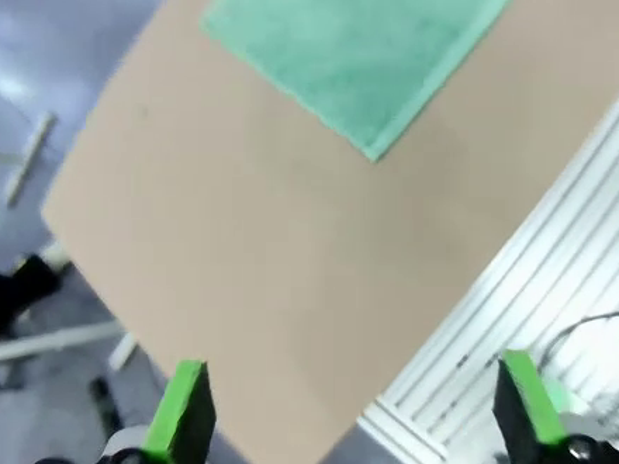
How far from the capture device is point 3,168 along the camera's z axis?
2195mm

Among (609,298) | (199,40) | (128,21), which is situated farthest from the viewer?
(128,21)

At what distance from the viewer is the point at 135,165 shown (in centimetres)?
71.0

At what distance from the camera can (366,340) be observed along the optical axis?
57.2 centimetres

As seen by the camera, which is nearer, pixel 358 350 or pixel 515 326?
pixel 358 350

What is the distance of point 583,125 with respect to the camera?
48.5cm

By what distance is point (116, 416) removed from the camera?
1859 millimetres

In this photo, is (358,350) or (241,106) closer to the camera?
(358,350)

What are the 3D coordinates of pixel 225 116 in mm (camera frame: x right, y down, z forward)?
(-111, -151, 653)

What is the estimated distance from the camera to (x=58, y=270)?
1941 millimetres

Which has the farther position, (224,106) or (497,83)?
(224,106)

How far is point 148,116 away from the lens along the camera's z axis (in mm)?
705

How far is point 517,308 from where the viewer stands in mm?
634

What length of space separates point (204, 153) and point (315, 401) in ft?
1.137

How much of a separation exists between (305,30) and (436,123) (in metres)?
0.209

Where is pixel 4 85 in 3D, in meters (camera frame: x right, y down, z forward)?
(-1.578, -0.740, 2.227)

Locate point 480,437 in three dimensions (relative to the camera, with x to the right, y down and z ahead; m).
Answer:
(0.229, 0.283, 0.632)

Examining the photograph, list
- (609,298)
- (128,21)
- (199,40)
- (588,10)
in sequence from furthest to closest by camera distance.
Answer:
(128,21), (199,40), (609,298), (588,10)

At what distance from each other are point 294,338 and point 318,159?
21.6cm

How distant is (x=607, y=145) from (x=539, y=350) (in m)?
0.291

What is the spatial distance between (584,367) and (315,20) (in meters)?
0.575

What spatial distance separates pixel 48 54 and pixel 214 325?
6.712ft

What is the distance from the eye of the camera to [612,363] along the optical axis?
0.580 meters
